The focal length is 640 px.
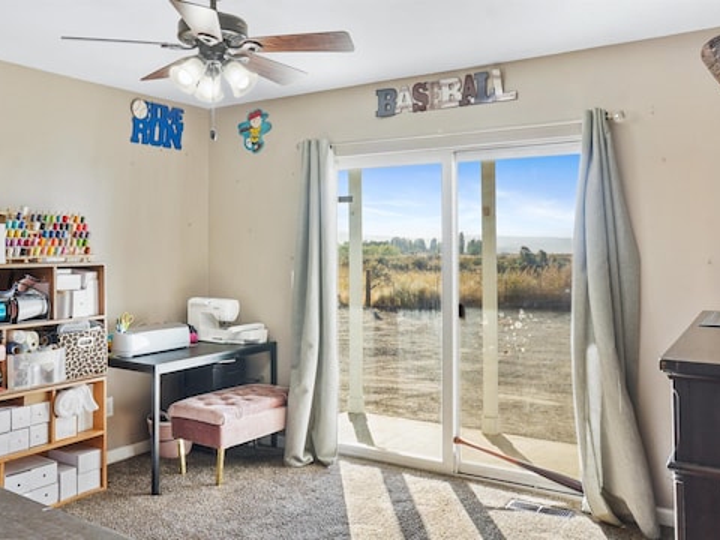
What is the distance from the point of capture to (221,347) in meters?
4.09

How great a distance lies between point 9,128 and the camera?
3447 millimetres

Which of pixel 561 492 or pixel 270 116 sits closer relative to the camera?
pixel 561 492

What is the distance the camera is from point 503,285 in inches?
148

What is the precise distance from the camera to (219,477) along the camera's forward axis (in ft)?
11.8

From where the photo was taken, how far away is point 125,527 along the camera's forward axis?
121 inches

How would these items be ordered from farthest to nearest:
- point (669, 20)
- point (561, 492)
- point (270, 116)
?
point (270, 116) → point (561, 492) → point (669, 20)

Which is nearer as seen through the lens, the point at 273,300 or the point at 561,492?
the point at 561,492

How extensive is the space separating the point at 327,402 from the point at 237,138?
198 centimetres

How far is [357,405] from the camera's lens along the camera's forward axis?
427cm

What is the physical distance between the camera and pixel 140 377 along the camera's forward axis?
4220 millimetres

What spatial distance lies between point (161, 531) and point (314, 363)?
1388 millimetres

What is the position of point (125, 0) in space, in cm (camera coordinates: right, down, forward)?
(-98, -112, 260)

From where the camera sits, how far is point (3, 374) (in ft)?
10.2

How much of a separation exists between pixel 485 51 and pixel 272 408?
2.40 metres

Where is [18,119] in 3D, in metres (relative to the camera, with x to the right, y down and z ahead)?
(-1.92, -0.85, 3.49)

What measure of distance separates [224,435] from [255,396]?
0.47 metres

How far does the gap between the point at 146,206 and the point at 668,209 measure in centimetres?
314

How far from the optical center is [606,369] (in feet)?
10.6

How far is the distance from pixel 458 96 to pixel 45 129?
2.42 m

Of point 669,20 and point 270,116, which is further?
point 270,116

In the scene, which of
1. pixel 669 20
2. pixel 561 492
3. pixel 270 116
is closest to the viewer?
pixel 669 20

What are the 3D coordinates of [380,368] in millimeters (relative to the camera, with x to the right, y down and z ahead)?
(131, 647, 4202)
